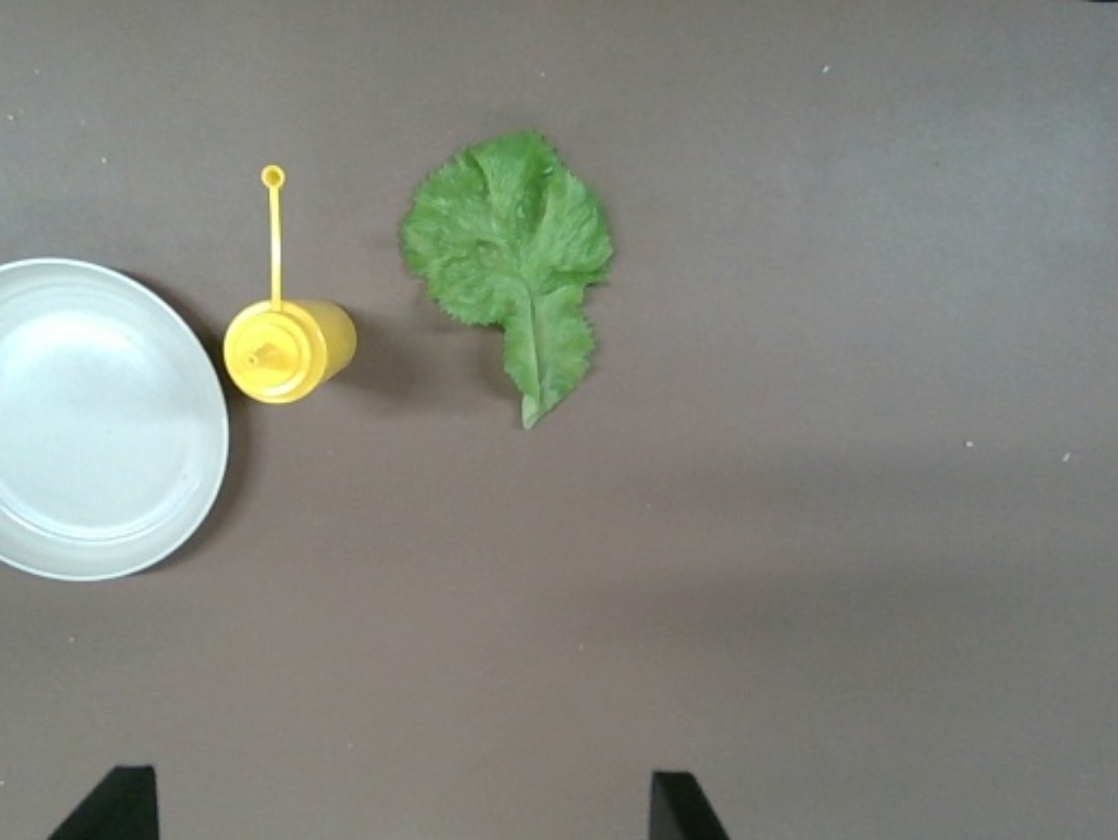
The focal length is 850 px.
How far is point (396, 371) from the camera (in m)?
0.53
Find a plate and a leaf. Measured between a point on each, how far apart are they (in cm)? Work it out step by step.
Plate: at (66, 416), depth: about 52.8 cm
Leaf: at (507, 240), depth: about 49.9 cm
Gap in the image plane: about 29.5 cm
Depth gap = 52.8 - 49.9 = 2.9 cm
Distance = sqrt(gap in the image plane^2 + depth gap^2) = sqrt(29.5^2 + 2.9^2) = 29.6 cm
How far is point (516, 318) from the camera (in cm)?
50.3
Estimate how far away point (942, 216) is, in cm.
50.9
